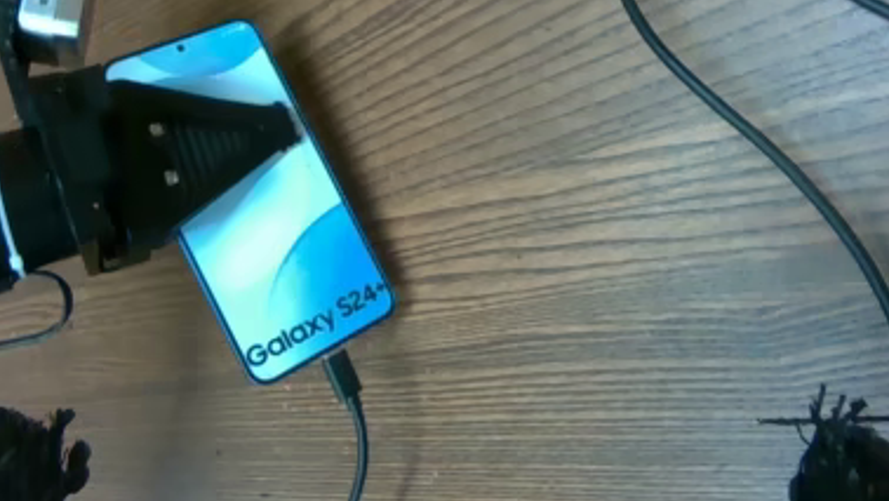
What distance is the phone from the camera at? Roughly 349 mm.
Operator question: is the phone on the right of the gripper? no
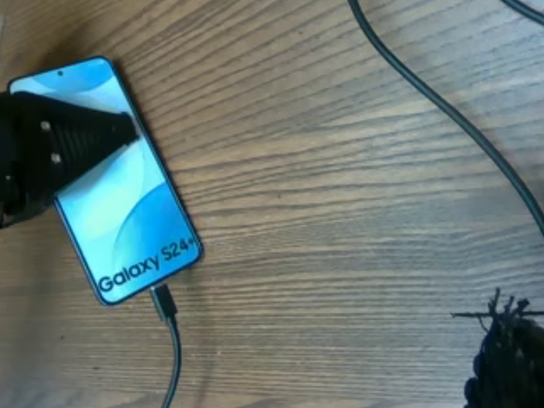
What distance is the phone from the camera at? Roughly 366 mm.
Operator question: is the phone on the right of the gripper? no
